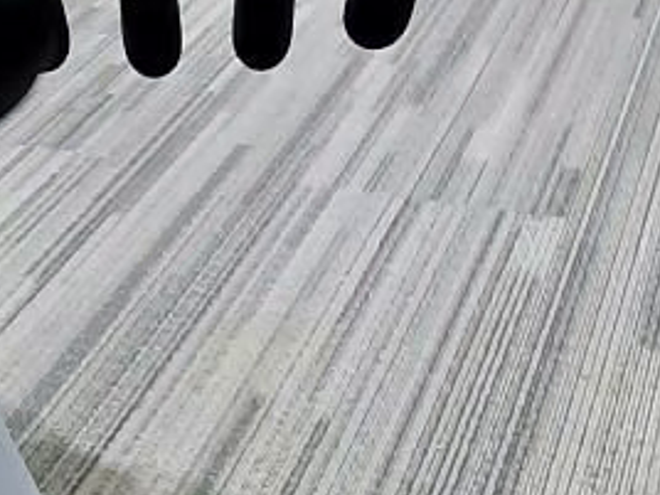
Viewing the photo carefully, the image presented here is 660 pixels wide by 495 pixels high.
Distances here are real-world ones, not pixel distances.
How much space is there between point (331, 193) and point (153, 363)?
0.274m

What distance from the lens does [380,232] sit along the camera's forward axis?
803 mm

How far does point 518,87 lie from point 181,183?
41.4 cm

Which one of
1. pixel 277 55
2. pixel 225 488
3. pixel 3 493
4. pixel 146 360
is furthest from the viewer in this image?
pixel 146 360

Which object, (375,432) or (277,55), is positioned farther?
(375,432)

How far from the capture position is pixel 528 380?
64.5 centimetres

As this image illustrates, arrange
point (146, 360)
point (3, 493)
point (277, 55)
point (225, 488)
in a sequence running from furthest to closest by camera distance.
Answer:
point (146, 360)
point (225, 488)
point (3, 493)
point (277, 55)

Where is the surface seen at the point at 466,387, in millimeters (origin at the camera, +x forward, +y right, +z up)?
(646, 105, -109)

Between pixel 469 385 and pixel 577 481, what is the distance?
0.105m

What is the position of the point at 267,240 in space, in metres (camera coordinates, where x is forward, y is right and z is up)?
(0.829, -0.068, 0.008)

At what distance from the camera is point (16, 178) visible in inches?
40.00

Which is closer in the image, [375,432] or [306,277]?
[375,432]

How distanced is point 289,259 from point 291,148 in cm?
19.0

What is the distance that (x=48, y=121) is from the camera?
1.115 m

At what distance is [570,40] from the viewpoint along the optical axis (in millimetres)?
984

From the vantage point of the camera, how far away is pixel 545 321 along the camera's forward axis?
687 mm

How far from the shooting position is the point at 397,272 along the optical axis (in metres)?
0.758

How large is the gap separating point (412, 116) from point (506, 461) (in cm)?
45.8

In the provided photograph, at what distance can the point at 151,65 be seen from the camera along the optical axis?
0.588 ft

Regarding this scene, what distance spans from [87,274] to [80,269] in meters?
0.016

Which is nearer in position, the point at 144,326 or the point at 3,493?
the point at 3,493

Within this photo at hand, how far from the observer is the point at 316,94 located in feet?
3.323

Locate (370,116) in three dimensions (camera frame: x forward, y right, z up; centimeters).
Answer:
(95.1, 4.8, 15.9)
